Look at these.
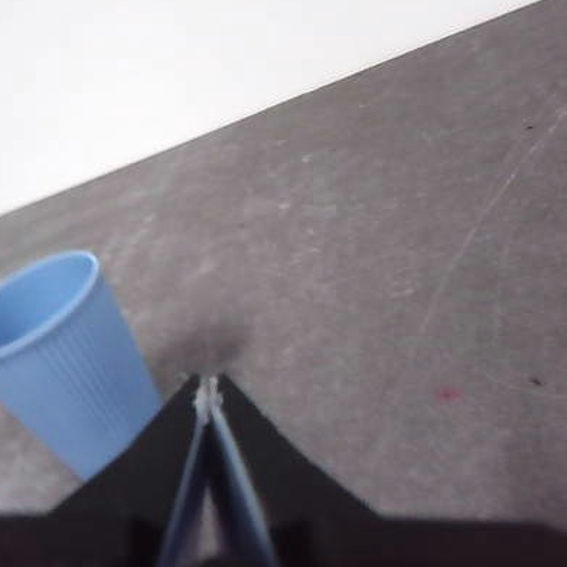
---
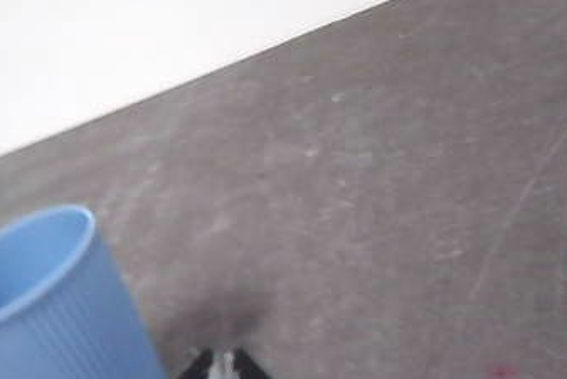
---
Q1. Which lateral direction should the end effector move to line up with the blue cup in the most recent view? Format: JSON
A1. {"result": "left"}

